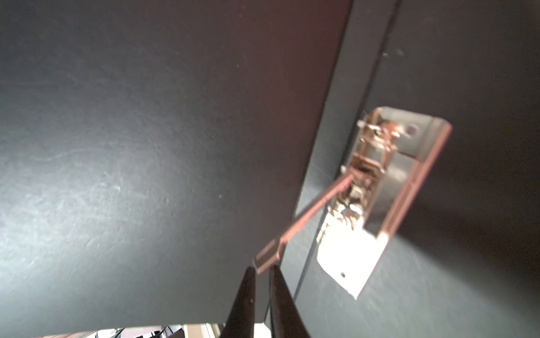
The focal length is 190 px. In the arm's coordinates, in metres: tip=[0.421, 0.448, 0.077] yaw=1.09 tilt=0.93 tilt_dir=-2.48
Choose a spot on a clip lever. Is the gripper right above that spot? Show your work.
Clip lever: at (309, 213)
Going straight down, the gripper lands at: (319, 240)
Offset right in the image ≈ 0.001 m
Offset up in the image ≈ 0.021 m
Image right, in the arm's axes = (cos(yaw), sin(yaw)) = (cos(1.09), sin(1.09)) = (0.462, 0.887)
Image up, in the arm's axes = (-sin(yaw), cos(yaw)) = (-0.887, 0.462)
Move = offset right · image right + offset up · image up = 0.001 · (0.462, 0.887) + 0.021 · (-0.887, 0.462) = (-0.018, 0.011) m
Goal = tip + move = (0.421, 0.448) + (-0.018, 0.011) = (0.403, 0.459) m
Length of the move = √((-0.018)² + 0.011²) = 0.021 m
Lined up (within 0.02 m)? 0.021 ≥ 0.02, so no
